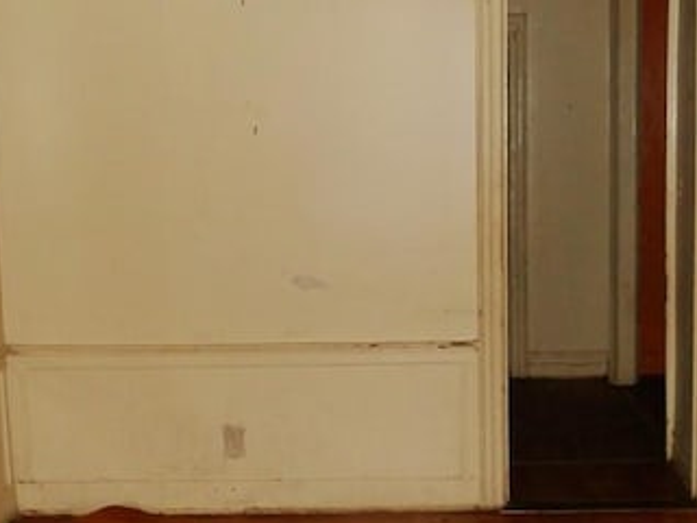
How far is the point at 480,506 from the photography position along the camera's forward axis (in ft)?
14.4

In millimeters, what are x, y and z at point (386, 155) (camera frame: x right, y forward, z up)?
(145, 4287, 394)

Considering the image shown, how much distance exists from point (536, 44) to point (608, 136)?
2.17ft

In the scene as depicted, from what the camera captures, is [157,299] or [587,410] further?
[587,410]

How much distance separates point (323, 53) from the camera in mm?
4255

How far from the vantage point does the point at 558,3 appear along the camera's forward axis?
639cm

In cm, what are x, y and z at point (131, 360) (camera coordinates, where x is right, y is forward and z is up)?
(-81, 443, -38)

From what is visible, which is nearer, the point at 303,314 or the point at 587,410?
the point at 303,314

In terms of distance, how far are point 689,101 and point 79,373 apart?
2.58 metres

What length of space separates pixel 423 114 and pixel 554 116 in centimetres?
242

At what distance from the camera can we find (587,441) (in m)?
5.28

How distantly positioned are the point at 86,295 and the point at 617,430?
8.55ft

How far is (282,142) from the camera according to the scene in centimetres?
431

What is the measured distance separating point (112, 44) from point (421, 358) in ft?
5.34

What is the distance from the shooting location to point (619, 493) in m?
4.52

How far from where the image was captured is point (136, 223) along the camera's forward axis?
436cm

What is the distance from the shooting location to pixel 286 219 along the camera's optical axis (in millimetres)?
4335

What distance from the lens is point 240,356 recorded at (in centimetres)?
439

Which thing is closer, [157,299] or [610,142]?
[157,299]

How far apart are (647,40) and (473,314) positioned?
8.36 feet

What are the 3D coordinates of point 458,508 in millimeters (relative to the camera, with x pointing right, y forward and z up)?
(425, 4387, -954)
